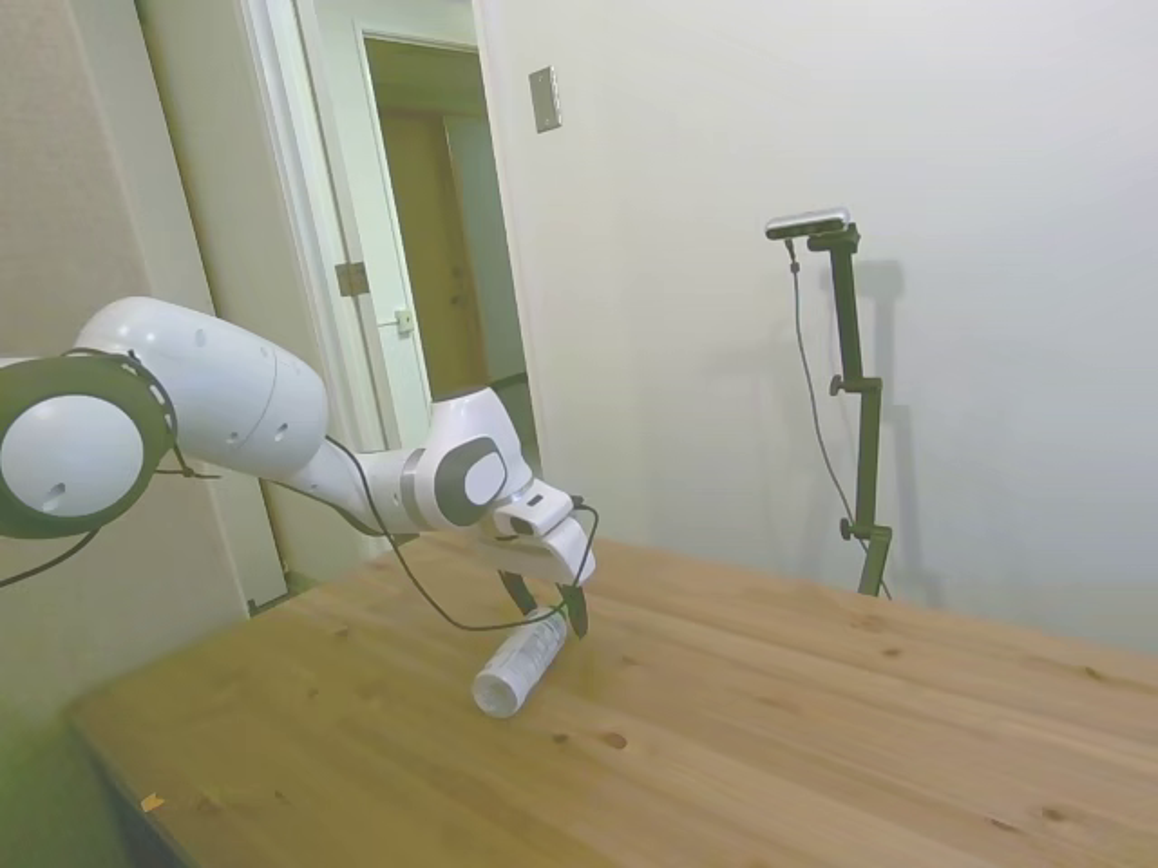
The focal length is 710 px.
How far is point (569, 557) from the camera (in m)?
0.819
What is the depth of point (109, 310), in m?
0.499
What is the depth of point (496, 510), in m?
0.833
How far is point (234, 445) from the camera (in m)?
0.546
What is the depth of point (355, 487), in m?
0.774
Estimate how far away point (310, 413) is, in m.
0.580
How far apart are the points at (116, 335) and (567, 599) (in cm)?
56.5
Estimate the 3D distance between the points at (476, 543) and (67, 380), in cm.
58.8
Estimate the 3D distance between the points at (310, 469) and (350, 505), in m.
0.077
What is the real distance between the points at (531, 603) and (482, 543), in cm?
10.9
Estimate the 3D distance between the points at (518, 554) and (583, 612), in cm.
11.2
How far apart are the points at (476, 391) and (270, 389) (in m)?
0.278
